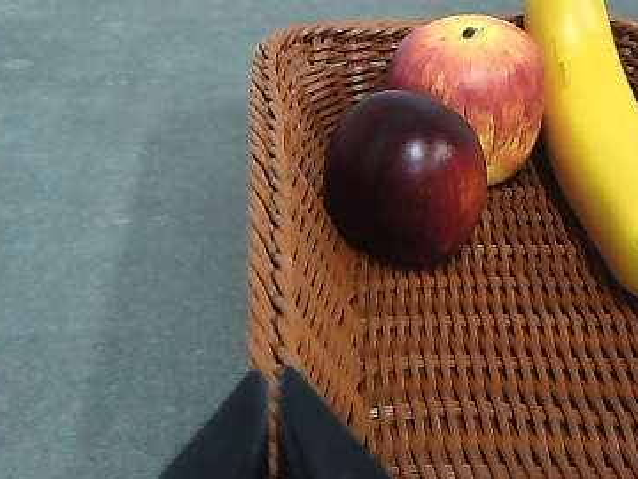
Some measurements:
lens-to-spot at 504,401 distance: 27.2 cm
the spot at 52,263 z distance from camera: 34.1 cm
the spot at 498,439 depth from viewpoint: 25.9 cm
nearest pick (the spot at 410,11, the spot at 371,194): The spot at 371,194
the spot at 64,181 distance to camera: 39.3 cm
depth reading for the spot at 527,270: 32.6 cm
